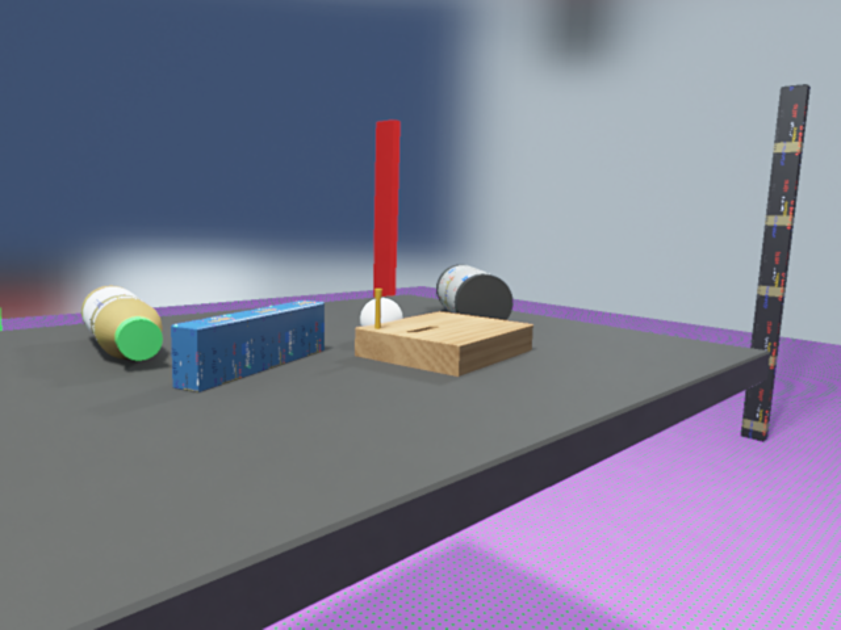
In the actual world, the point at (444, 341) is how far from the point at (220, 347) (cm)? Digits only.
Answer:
16.2
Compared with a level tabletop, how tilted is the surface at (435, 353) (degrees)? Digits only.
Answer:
90
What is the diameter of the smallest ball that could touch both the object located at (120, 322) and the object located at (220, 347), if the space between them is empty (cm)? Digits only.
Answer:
4.3
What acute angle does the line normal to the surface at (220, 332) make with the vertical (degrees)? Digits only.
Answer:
90
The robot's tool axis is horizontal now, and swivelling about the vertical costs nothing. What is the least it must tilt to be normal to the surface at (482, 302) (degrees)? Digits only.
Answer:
0
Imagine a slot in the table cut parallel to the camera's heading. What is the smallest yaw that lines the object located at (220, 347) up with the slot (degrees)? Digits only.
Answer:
24
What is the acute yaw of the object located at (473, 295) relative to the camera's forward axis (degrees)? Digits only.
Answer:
8
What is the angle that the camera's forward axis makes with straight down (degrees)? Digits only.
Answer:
81
